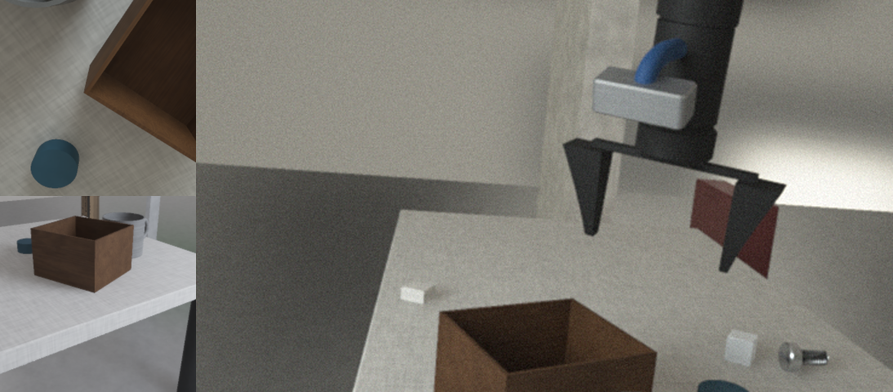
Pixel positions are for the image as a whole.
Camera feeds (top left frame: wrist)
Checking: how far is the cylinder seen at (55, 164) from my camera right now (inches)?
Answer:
11.2in
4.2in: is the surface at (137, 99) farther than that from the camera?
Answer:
yep
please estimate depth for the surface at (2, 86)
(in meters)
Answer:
0.279m
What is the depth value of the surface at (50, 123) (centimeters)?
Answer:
29.2cm
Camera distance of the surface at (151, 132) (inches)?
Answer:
7.8in
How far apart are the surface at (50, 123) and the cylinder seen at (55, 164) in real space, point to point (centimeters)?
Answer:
4.2cm
